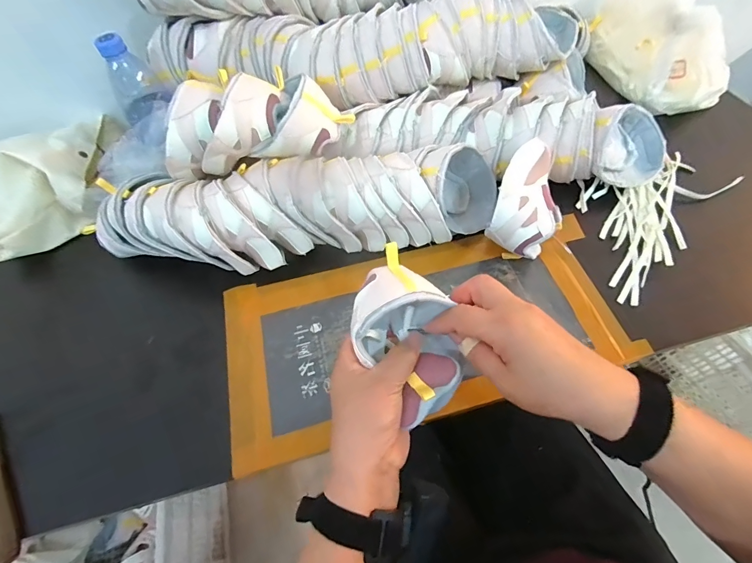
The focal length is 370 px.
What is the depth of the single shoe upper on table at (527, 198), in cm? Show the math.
Opposite edges: (548, 145), (513, 253)
True span ≈ 13.3 cm
Span in pixels = √((548 − 513)² + (253 − 145)²) = 114 px
Distance = focal length × true span ÷ span in pixels = 370 × 13.3 ÷ 114 = 43.2 cm
